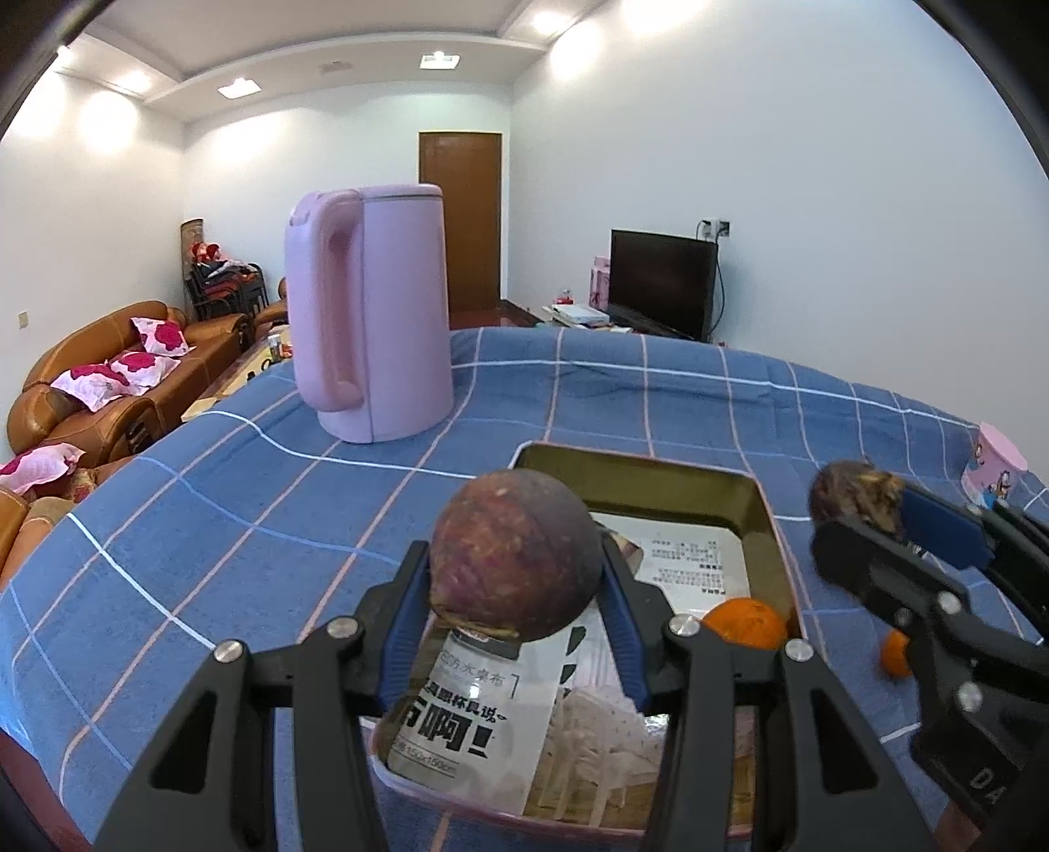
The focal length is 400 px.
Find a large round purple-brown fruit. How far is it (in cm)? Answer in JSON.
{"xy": [515, 551], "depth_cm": 9.0}
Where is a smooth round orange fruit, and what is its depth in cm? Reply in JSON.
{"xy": [748, 622], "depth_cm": 13.3}
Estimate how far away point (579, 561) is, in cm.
9.4
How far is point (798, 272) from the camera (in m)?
1.069
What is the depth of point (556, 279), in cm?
301.4
